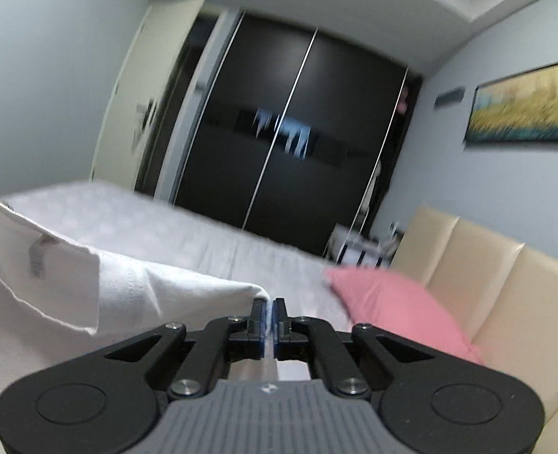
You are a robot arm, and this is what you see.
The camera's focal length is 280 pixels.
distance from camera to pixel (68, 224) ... 32 in
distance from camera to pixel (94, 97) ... 61 in
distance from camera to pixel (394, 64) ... 72 in
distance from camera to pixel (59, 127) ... 53 in
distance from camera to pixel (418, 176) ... 62 in
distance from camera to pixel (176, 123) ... 73 in
